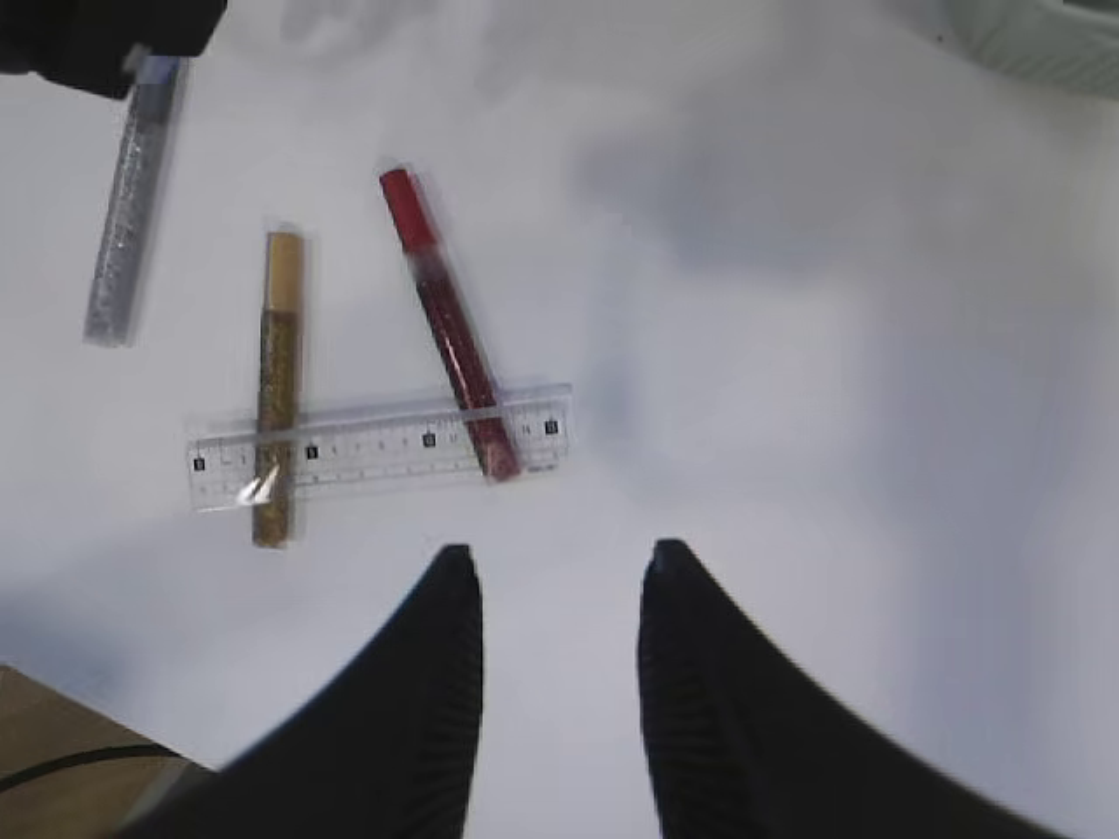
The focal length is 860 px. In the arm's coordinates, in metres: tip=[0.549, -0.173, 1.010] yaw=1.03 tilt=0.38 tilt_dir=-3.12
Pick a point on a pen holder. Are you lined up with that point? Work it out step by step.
Pen holder: pixel (1046, 42)
Spot straight below the gripper: (662, 394)
Gap right in the picture ~ 0.112 m
Gap up in the picture ~ 0.110 m
Picture right, in the arm's axes = (cos(yaw), sin(yaw)) = (cos(1.03), sin(1.03)) = (0.515, 0.857)
Picture up, in the arm's axes = (-sin(yaw), cos(yaw)) = (-0.857, 0.515)
Move = gap right * picture right + gap up * picture up = 0.112 * (0.515, 0.857) + 0.110 * (-0.857, 0.515) = (-0.037, 0.153) m
Target = tip + move = (0.549, -0.173) + (-0.037, 0.153) = (0.512, -0.020) m
Length of the move = sqrt((-0.037)**2 + 0.153**2) = 0.157 m
Lined up (within 0.02 m)? 0.157 >= 0.02, so no
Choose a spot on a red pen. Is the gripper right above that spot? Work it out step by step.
Red pen: pixel (451, 332)
Spot straight below the gripper: (662, 394)
Gap right in the picture ~ -0.083 m
Gap up in the picture ~ 0.024 m
Picture right, in the arm's axes = (cos(yaw), sin(yaw)) = (cos(1.03), sin(1.03)) = (0.515, 0.857)
Picture up, in the arm's axes = (-sin(yaw), cos(yaw)) = (-0.857, 0.515)
Move = gap right * picture right + gap up * picture up = -0.083 * (0.515, 0.857) + 0.024 * (-0.857, 0.515) = (-0.063, -0.059) m
Target = tip + move = (0.549, -0.173) + (-0.063, -0.059) = (0.486, -0.232) m
Length of the move = sqrt((-0.063)**2 + (-0.059)**2) = 0.086 m
Lined up (within 0.02 m)? 0.086 >= 0.02, so no
